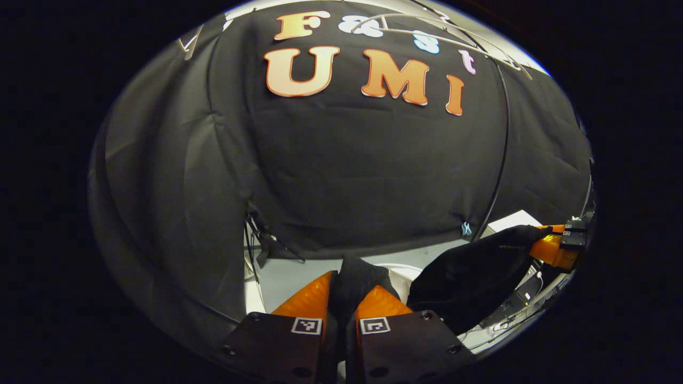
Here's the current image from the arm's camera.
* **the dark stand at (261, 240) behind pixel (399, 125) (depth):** 15.9 cm
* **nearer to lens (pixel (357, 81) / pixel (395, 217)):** Pixel (357, 81)
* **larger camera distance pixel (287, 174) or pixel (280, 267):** Pixel (280, 267)
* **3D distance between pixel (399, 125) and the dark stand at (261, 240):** 95.8 cm
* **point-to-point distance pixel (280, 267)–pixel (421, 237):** 93.0 cm
